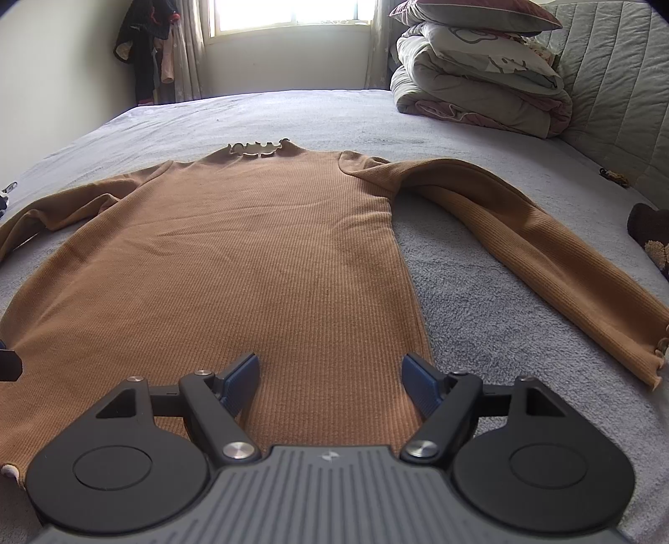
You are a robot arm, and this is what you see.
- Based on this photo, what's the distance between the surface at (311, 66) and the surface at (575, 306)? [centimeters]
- 252.9 centimeters
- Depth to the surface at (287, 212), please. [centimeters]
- 28.2 centimeters
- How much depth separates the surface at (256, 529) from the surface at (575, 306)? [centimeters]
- 13.4 centimeters
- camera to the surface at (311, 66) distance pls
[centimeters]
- 200.9 centimeters
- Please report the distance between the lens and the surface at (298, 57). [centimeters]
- 195.8 centimeters
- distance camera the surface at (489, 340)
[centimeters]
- 16.8 centimeters
